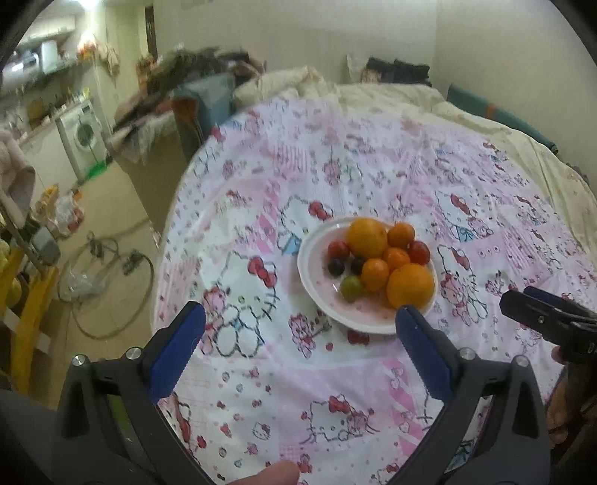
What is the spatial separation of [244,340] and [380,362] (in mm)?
152

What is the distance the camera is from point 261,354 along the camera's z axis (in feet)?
0.697

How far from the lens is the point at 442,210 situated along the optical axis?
38.8 cm

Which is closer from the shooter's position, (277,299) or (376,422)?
(376,422)

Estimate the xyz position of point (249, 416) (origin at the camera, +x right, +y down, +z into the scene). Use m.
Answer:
(-0.048, 0.168, 0.167)

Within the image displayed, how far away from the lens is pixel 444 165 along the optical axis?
0.478 m

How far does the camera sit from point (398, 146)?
545 millimetres

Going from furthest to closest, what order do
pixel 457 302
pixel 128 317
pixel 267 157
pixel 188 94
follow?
1. pixel 128 317
2. pixel 267 157
3. pixel 188 94
4. pixel 457 302

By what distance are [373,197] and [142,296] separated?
0.931m

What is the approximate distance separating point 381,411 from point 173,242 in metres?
0.384

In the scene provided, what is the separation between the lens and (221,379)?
7.41 inches

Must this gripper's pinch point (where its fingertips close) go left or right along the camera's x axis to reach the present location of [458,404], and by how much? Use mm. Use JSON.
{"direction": "right", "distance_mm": 45}

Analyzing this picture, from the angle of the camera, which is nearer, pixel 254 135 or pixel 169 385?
pixel 169 385

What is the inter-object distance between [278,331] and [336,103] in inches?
35.94

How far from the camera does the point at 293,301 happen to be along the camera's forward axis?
0.270 metres

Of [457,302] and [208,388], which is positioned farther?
[457,302]

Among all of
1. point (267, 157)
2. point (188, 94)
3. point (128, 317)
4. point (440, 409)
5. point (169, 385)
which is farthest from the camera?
point (128, 317)

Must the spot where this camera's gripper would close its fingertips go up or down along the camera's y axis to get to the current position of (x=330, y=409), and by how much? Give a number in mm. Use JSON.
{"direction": "down", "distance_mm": 134}

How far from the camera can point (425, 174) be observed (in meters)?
0.479

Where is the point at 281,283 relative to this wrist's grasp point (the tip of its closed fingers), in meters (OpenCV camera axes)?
(-0.023, 0.020, 0.153)

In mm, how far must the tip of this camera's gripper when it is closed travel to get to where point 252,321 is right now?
133

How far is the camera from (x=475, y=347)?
0.210 m

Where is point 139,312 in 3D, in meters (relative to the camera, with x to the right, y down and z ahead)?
(-0.646, 0.292, 0.728)

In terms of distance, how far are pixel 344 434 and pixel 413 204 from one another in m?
0.401

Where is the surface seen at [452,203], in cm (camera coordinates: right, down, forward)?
(32.1, -7.7, 40.2)

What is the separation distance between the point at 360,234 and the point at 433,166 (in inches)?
14.10

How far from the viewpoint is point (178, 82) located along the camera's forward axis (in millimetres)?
609
